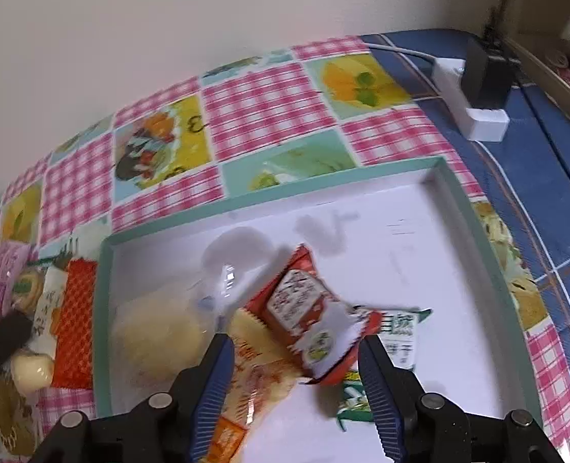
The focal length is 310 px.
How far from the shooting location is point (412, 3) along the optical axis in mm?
335

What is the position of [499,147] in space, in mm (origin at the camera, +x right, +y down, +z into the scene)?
(207, -87, 248)

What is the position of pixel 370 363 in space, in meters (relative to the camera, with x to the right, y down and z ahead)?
(0.028, 0.043, 0.094)

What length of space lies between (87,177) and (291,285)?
28.6 cm

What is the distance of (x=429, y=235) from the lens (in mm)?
215

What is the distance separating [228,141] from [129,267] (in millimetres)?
151

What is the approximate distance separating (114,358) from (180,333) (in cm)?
8.3

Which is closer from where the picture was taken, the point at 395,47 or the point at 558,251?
the point at 558,251

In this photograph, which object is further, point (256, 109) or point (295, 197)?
point (256, 109)

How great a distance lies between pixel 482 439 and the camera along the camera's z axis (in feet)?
0.18

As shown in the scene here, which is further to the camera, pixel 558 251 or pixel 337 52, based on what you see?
pixel 337 52

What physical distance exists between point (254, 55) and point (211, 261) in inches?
11.07

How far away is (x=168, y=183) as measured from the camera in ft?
0.94

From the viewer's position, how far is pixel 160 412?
0.07m

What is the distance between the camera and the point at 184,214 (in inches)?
9.11

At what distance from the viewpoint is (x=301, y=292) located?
17.7 centimetres

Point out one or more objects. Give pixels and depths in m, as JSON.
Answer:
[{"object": "pink checked cloth", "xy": [266, 104], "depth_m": 0.315}, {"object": "orange packet", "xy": [246, 389], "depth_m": 0.149}, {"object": "black adapter", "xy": [476, 99], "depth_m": 0.231}, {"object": "green-and-white packet", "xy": [399, 333], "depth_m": 0.162}, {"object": "red-and-white packet", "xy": [303, 302], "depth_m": 0.172}]

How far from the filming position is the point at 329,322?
15.4cm
